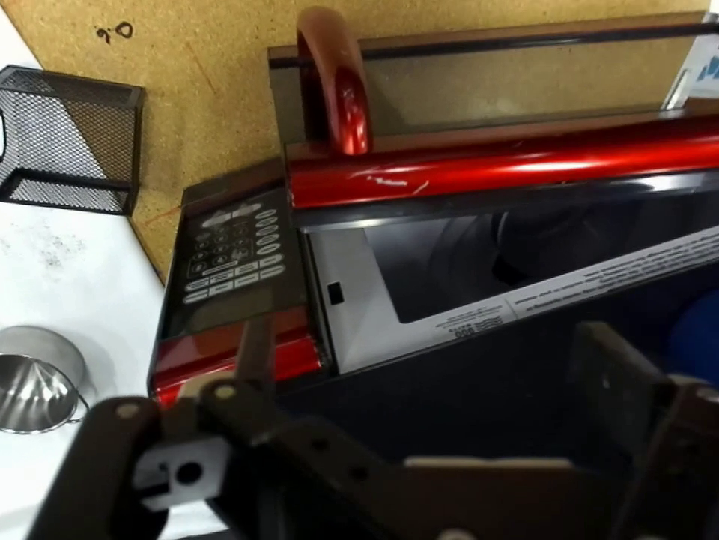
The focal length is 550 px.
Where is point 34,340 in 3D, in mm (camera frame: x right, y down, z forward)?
(-347, 75, 565)

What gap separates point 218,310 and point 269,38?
26.2 centimetres

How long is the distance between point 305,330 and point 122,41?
0.320 metres

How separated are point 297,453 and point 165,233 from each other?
50.4 cm

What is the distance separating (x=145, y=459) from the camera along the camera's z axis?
3.84 inches

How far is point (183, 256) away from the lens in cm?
40.3

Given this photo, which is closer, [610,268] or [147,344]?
[610,268]

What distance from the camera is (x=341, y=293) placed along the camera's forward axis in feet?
1.302

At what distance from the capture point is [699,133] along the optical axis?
0.248 metres

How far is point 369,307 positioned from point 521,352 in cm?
10.5

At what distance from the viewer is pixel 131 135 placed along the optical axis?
49.2cm

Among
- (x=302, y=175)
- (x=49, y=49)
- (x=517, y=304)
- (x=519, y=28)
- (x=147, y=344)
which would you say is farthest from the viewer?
(x=147, y=344)

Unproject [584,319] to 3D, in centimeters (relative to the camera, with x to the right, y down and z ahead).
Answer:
(13.1, 2.9, 33.1)

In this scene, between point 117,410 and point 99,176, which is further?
point 99,176

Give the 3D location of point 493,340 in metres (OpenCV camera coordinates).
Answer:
(0.080, 0.042, 0.333)

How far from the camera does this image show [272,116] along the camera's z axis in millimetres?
505

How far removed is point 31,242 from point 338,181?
0.434 metres

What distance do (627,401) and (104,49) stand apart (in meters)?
0.474

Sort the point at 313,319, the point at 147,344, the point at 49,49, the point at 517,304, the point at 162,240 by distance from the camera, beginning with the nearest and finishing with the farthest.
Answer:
the point at 313,319, the point at 517,304, the point at 49,49, the point at 162,240, the point at 147,344

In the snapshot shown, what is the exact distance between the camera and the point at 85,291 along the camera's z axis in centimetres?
56.6

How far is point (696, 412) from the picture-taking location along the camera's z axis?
113mm

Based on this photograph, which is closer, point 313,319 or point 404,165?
point 404,165

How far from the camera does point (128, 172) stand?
50.9 cm
